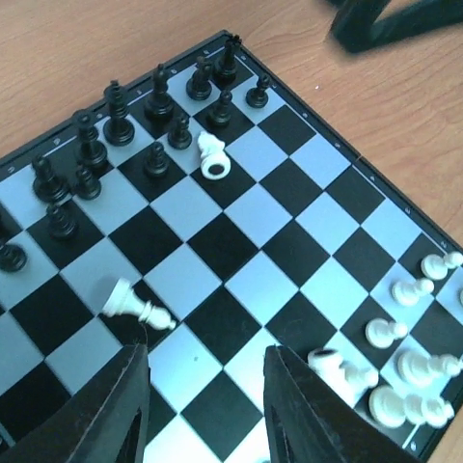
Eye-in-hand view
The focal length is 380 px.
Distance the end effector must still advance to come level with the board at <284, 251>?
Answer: 13.0 centimetres
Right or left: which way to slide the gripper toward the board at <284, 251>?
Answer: right
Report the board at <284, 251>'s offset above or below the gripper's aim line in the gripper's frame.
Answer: 3.4 centimetres down
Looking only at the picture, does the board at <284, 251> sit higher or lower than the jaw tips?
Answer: higher
